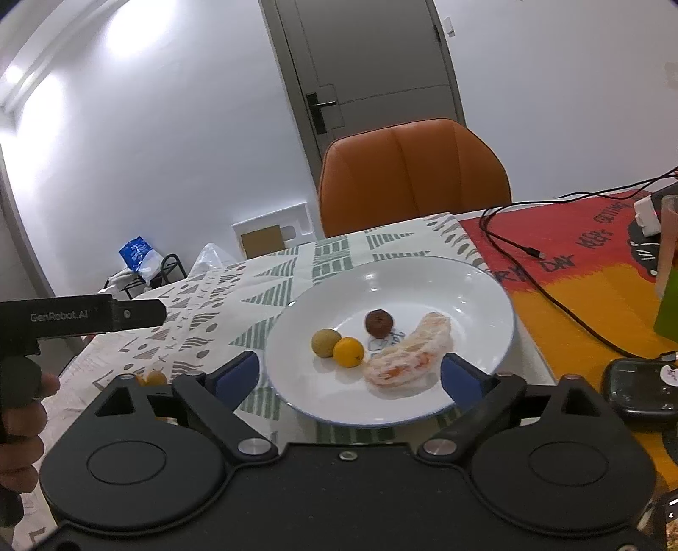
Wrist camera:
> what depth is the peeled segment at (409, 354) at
It's 22.7 centimeters away.
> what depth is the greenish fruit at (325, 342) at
It's 26.9 centimeters away.
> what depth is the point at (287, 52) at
It's 133.3 centimeters away.
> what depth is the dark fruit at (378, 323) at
It's 27.7 centimeters away.
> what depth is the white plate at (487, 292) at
It's 25.3 centimeters away.
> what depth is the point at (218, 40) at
It's 127.1 centimeters away.
